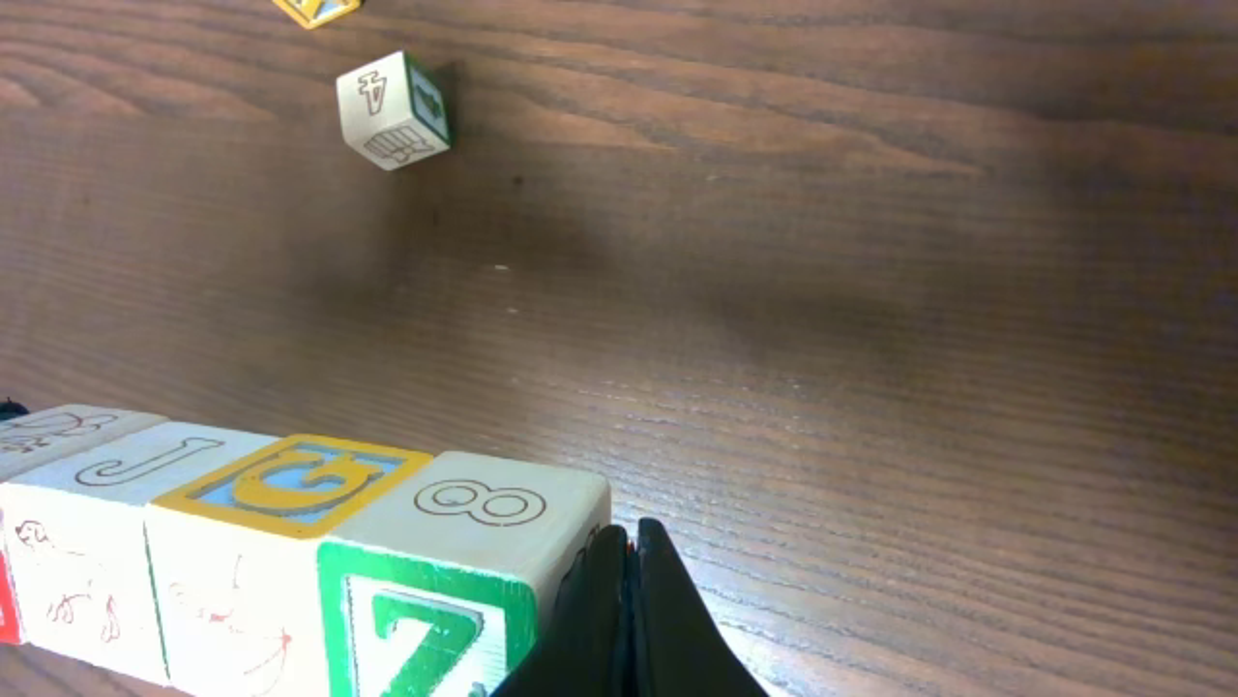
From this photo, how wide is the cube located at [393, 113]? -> 4.0 cm
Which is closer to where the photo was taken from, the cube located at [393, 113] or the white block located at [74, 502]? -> the white block
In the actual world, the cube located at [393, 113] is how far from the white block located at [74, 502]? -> 17.2 cm
